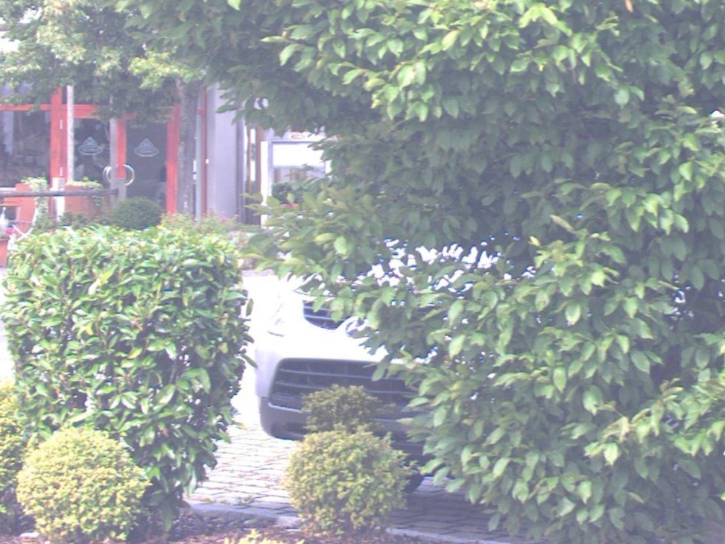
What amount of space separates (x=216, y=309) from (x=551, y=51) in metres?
3.59

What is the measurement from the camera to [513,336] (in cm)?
681

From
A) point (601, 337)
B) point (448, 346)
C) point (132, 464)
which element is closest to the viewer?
point (601, 337)

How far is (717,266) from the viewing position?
678 cm

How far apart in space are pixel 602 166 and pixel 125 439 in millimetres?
3550

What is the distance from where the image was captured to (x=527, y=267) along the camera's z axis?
741 cm

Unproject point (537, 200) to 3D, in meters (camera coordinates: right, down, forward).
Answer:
(0.47, -0.19, 6.89)

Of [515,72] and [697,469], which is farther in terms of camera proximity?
[697,469]

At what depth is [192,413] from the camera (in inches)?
376

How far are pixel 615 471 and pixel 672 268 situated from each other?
21.6 inches

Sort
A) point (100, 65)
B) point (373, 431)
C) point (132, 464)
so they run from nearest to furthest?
point (132, 464) < point (373, 431) < point (100, 65)

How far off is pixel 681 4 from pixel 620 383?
105cm

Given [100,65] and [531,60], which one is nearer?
[531,60]

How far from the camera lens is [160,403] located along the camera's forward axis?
946 centimetres

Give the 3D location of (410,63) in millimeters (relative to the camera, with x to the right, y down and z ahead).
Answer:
(118, -501, 6183)

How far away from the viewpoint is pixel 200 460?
960 centimetres

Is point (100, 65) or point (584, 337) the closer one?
point (584, 337)

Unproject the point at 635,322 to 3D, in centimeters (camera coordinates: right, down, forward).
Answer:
(70, 13, 653)

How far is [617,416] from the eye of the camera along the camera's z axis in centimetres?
666

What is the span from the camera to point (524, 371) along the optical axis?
6.70 m

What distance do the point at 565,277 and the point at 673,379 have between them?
42 cm

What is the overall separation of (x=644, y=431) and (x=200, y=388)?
10.0 ft

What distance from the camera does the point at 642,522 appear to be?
686 cm
